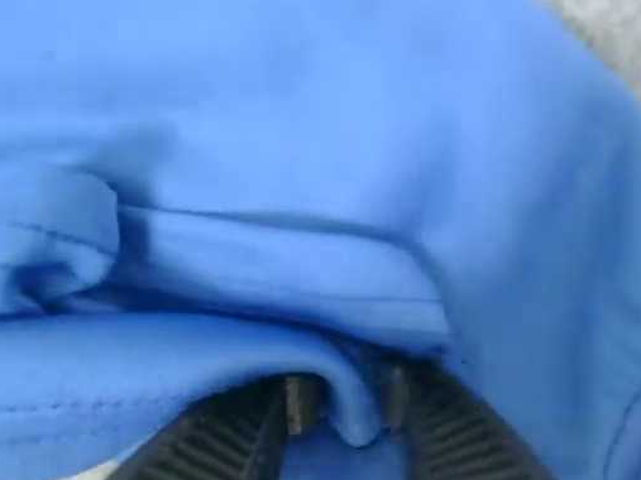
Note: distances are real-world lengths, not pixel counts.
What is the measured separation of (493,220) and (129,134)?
7.4 centimetres

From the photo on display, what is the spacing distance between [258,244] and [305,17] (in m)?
0.044

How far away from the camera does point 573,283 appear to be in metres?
0.120

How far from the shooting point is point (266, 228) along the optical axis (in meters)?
0.116

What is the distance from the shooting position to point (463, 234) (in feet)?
0.380

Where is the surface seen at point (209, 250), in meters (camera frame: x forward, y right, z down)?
(0.116, -0.022, 0.002)

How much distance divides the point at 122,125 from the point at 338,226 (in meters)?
0.046

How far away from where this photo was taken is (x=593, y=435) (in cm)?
12.6

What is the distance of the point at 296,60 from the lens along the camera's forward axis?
108mm

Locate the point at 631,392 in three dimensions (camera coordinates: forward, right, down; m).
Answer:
(0.121, 0.067, 0.033)

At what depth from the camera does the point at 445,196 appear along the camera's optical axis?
4.48 inches

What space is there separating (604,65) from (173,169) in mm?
87

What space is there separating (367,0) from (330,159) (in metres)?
0.029

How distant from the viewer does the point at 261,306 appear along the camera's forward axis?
11.8cm

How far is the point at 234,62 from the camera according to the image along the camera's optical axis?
10.8cm

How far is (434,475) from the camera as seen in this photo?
0.287 feet

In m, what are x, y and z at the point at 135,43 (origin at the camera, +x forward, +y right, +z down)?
(0.108, -0.034, -0.036)

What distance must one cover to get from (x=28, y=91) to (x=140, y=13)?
0.026 meters
